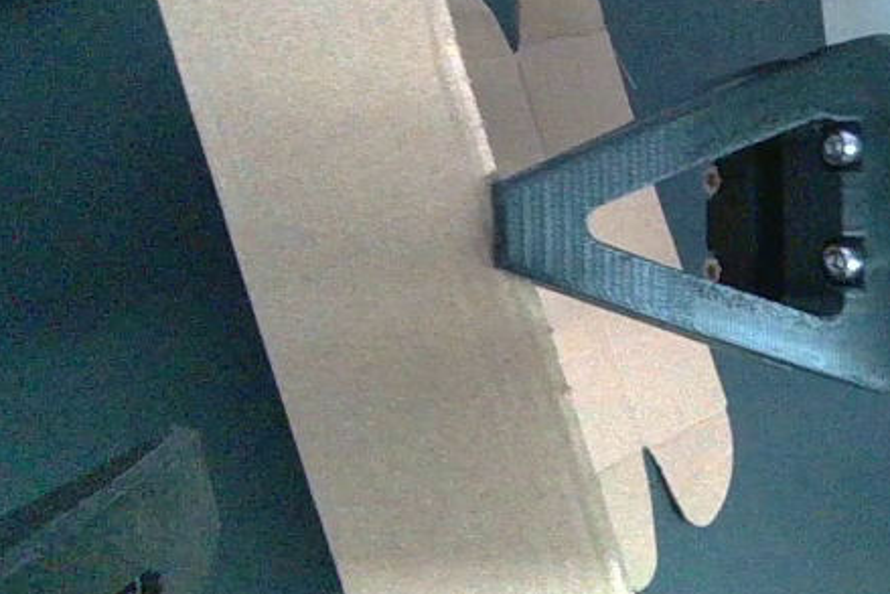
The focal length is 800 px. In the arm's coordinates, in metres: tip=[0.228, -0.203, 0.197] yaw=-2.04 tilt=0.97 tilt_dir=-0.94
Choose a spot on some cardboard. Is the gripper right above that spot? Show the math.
Cardboard: at (412, 353)
Going straight down, the gripper lands at: (403, 495)
Offset right in the picture ≈ -0.004 m
Offset up in the picture ≈ 0.023 m
Picture right, in the arm's axes = (cos(yaw), sin(yaw)) = (cos(-2.04), sin(-2.04)) = (-0.452, -0.892)
Picture up, in the arm's axes = (-sin(yaw), cos(yaw)) = (0.892, -0.452)
Move = offset right * picture right + offset up * picture up = -0.004 * (-0.452, -0.892) + 0.023 * (0.892, -0.452) = (0.022, -0.007) m
Target = tip + move = (0.228, -0.203) + (0.022, -0.007) = (0.250, -0.210) m
Distance to move = sqrt(0.022^2 + (-0.007)^2) = 0.023 m
Lined up (within 0.02 m)? 0.023 >= 0.02, so no
